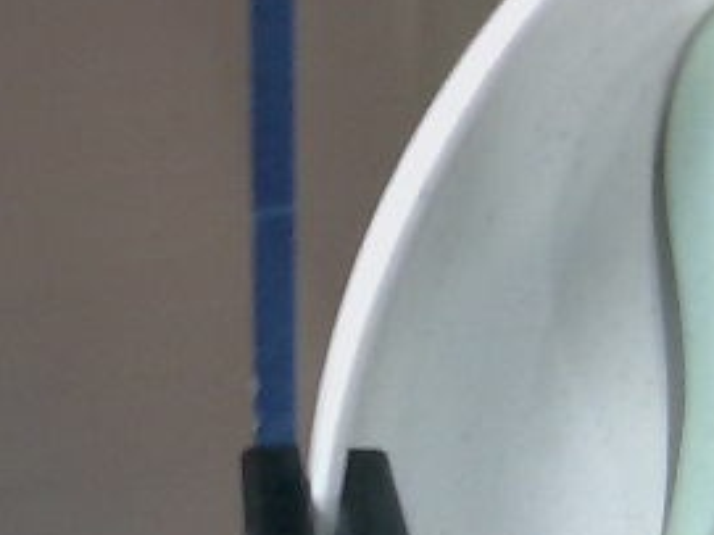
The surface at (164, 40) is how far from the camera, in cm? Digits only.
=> 24.3
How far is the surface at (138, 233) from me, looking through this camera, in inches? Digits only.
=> 9.7
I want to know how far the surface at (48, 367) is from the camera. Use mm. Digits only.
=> 242
